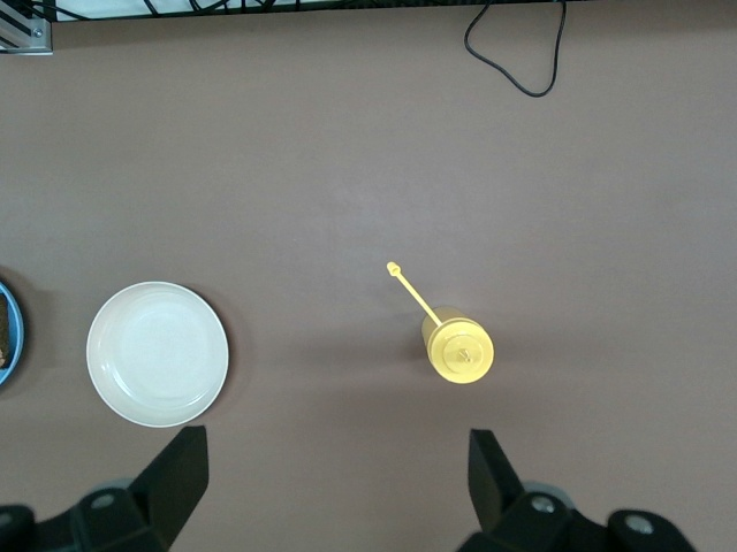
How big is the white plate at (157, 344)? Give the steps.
True size ≈ 19.8 cm
Edges: (157, 282), (157, 427)
Size in pixels = 427 − 282 = 145 px
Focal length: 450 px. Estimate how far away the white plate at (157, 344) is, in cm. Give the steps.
Distance from the camera = focal length × true size ÷ size in pixels = 450 × 19.8 ÷ 145 = 61.4 cm
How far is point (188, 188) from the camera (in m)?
0.613
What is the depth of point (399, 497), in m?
0.607
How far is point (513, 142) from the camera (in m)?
0.587
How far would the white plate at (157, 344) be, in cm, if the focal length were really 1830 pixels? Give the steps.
Distance from the camera = focal length × true size ÷ size in pixels = 1830 × 19.8 ÷ 145 = 249.9 cm
